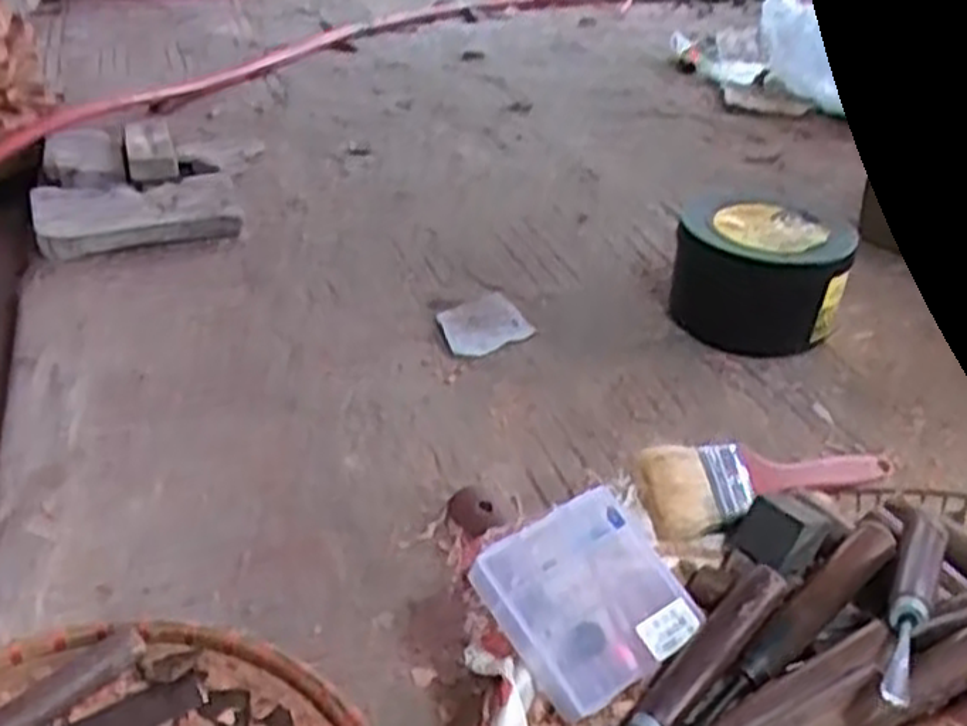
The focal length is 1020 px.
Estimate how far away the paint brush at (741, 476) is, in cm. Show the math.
Edge pixels: (638, 479), (891, 472)
Real size across the view: about 14.1 cm
Apparent size = sqrt((891 - 638)^2 + (479 - 472)^2) = 253 px
Distance = focal length * real size / apparent size = 1020 * 14.1 / 253 = 56.8 cm
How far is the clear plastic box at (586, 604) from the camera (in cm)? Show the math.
Edge pixels: (533, 522), (643, 678)
Real size across the view: about 9.2 cm
Apparent size = sqrt((643 - 533)^2 + (678 - 522)^2) = 191 px
Distance = focal length * real size / apparent size = 1020 * 9.2 / 191 = 49.1 cm
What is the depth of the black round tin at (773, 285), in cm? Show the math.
Edge pixels: (672, 273), (849, 273)
Real size across the view: about 14.8 cm
Apparent size = 849 - 672 = 177 px
Distance = focal length * real size / apparent size = 1020 * 14.8 / 177 = 85.3 cm
